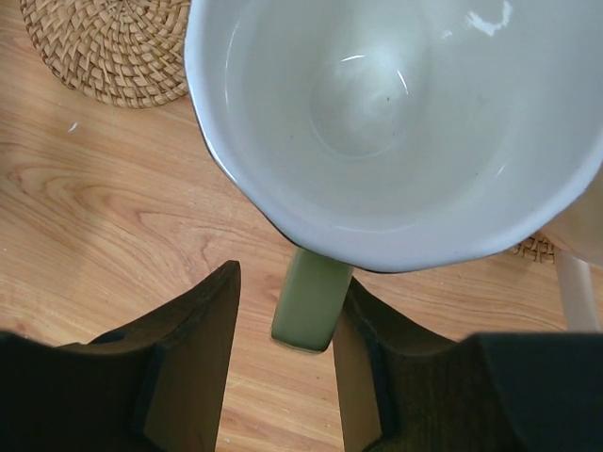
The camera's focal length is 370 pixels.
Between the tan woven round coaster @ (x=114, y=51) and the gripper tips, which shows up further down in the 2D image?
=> the gripper tips
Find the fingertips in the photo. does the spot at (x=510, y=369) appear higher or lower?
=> lower
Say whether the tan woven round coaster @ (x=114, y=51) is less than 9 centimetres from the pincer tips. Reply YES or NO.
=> NO
